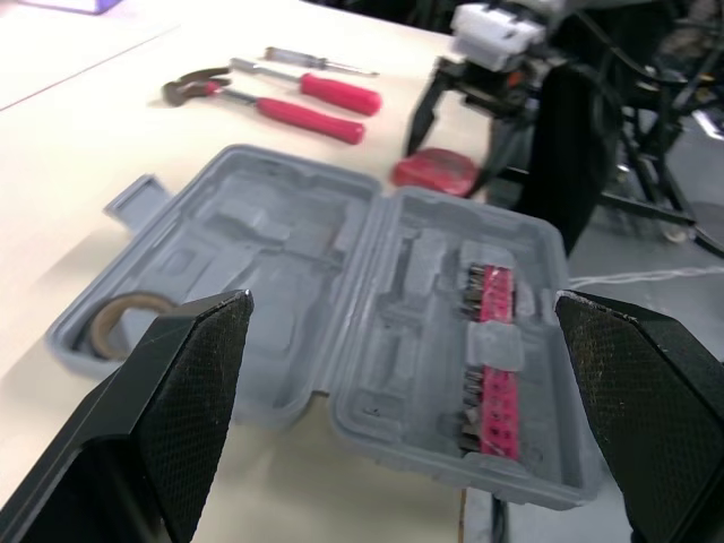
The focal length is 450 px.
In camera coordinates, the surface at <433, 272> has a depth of 0.275 meters.
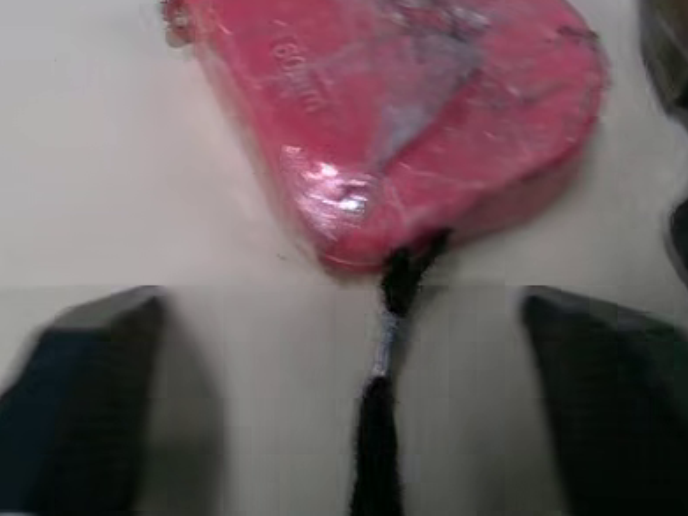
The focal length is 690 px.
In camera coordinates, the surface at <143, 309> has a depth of 0.093 meters.
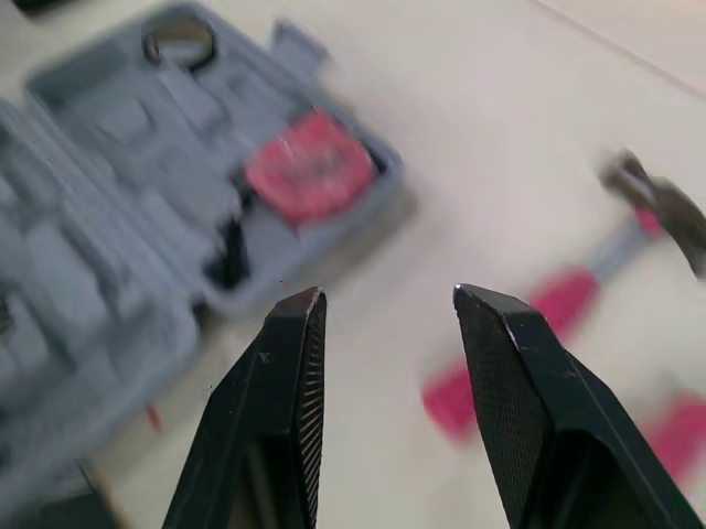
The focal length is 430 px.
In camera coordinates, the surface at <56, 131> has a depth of 0.237 meters.
